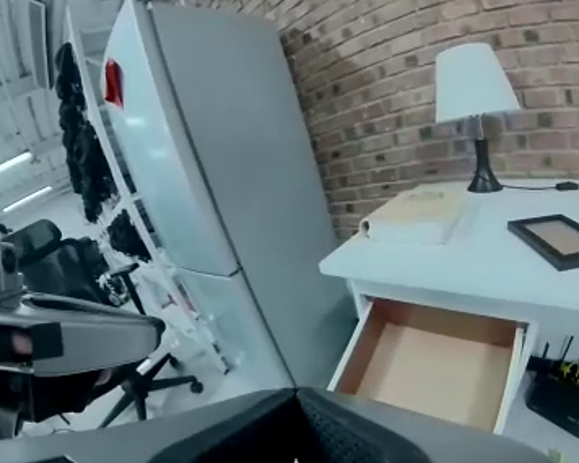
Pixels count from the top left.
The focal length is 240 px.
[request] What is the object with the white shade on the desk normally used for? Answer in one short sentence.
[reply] It is used to light up the area around it.
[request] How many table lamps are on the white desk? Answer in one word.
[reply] One
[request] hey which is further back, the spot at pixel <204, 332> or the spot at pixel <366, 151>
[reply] spot at pixel <204, 332>
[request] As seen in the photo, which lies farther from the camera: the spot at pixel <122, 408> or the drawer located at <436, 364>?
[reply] spot at pixel <122, 408>
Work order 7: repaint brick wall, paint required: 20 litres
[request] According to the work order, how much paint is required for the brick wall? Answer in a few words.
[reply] 20 litres
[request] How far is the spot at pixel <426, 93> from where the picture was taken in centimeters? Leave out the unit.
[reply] 67.3
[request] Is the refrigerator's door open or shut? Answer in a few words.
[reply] It is shut.
